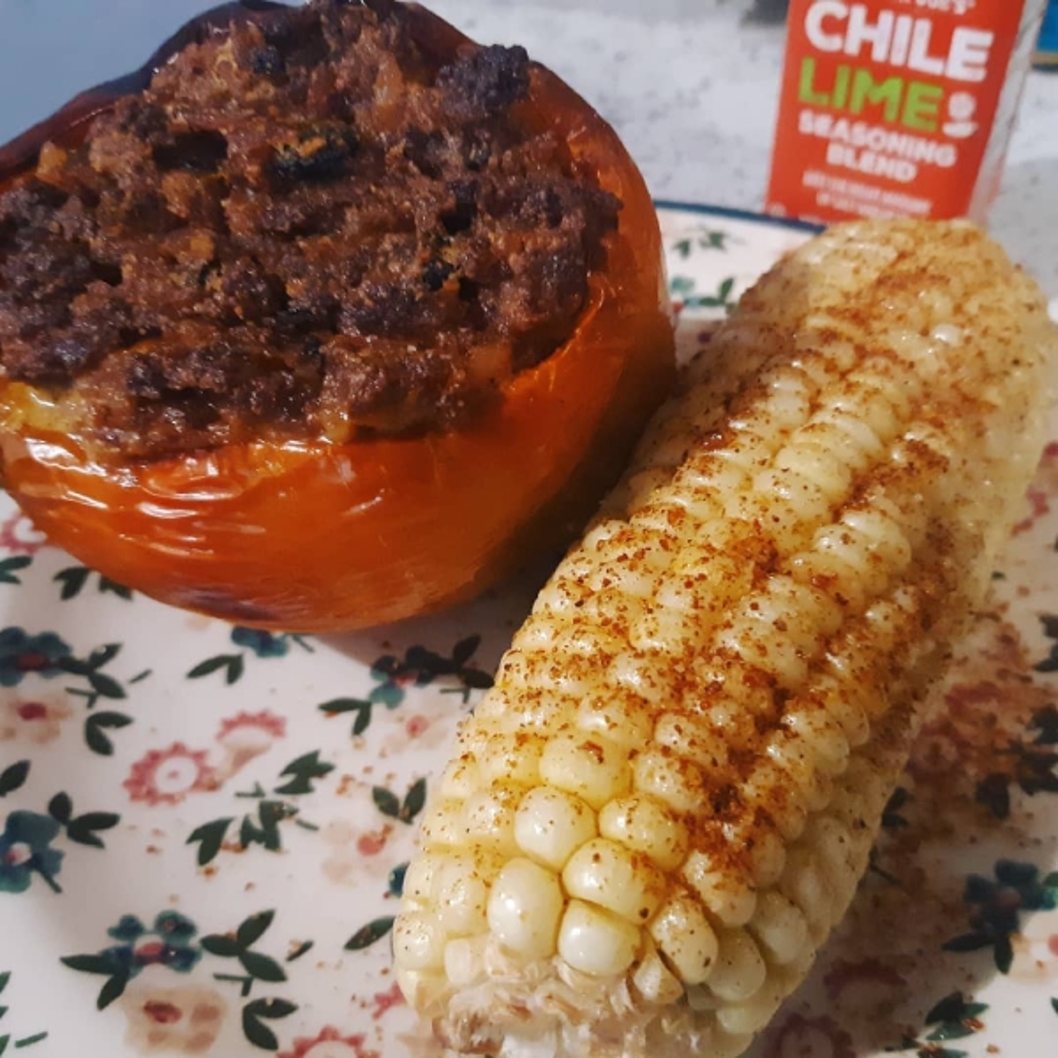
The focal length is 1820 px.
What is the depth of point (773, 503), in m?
0.208
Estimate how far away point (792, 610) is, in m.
0.198
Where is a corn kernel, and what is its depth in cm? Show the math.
Pixel: (526, 908)
Endpoints: (521, 857), (531, 958)
Apparent span = √((531 - 521)² + (958 - 857)²) = 101 px
Actual span ≈ 1.0 cm
Depth = focal length · actual span / apparent span = 1820 · 1.0 / 101 = 18.0 cm
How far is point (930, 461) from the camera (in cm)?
21.6
